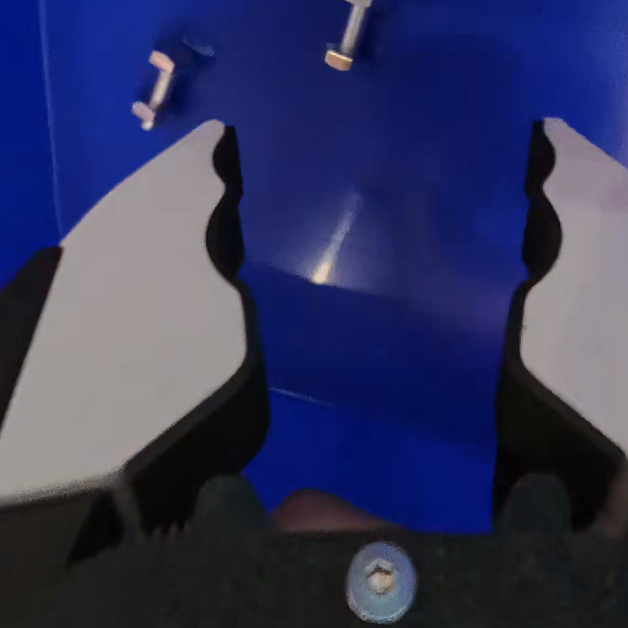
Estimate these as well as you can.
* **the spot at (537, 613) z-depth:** 0.053 meters
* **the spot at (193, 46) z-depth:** 0.192 meters
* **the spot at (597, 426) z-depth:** 0.066 meters
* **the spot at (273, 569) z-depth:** 0.057 meters
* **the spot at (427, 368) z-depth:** 0.231 meters
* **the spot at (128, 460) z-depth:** 0.070 meters
